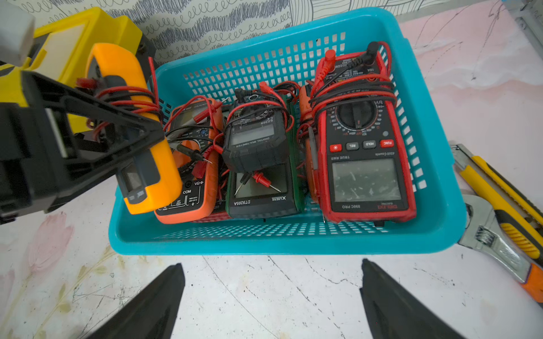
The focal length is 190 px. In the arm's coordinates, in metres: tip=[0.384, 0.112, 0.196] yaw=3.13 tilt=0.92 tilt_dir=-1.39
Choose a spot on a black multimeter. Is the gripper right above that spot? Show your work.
Black multimeter: at (255, 146)
Spot straight below the gripper: (302, 266)
Gap right in the picture ≈ -0.025 m
Gap up in the picture ≈ 0.098 m
Picture right, in the arm's axes = (cos(yaw), sin(yaw)) = (cos(3.13), sin(3.13)) = (-1.000, 0.012)
Picture up, in the arm's axes = (-sin(yaw), cos(yaw)) = (-0.012, -1.000)
Move = gap right × picture right + gap up × picture up = -0.025 × (-1.000, 0.012) + 0.098 × (-0.012, -1.000) = (0.024, -0.098) m
Goal = tip + move = (0.384, 0.112) + (0.024, -0.098) = (0.408, 0.014) m
Distance to move = √(0.024² + (-0.098)²) = 0.101 m
Lined up (within 0.02 m)? 0.101 ≥ 0.02, so no
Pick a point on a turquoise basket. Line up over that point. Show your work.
Turquoise basket: at (281, 55)
Spot straight below the gripper: (302, 266)
Gap right in the picture ≈ -0.005 m
Gap up in the picture ≈ 0.261 m
Picture right, in the arm's axes = (cos(yaw), sin(yaw)) = (cos(3.13), sin(3.13)) = (-1.000, 0.012)
Picture up, in the arm's axes = (-sin(yaw), cos(yaw)) = (-0.012, -1.000)
Move = gap right × picture right + gap up × picture up = -0.005 × (-1.000, 0.012) + 0.261 × (-0.012, -1.000) = (0.002, -0.261) m
Goal = tip + move = (0.384, 0.112) + (0.002, -0.261) = (0.386, -0.149) m
Distance to move = √(0.002² + (-0.261)²) = 0.261 m
Lined up before the move (within 0.02 m)? 0.261 ≥ 0.02, so no
